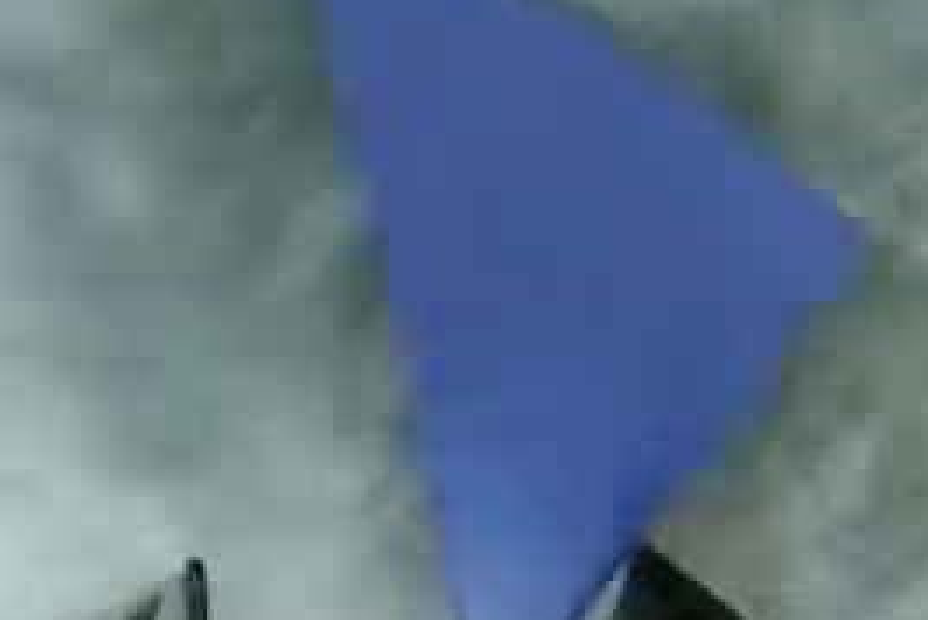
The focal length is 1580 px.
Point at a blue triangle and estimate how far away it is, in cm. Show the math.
Pixel: (604, 257)
Edges: (386, 289), (812, 189)
Span in pixels = √((812 - 386)² + (289 - 189)²) = 438 px
True span ≈ 3.3 cm
Depth = focal length × true span / span in pixels = 1580 × 3.3 / 438 = 11.9 cm
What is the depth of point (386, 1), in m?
0.11
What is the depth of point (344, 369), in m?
0.12
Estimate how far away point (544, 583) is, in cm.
12.9
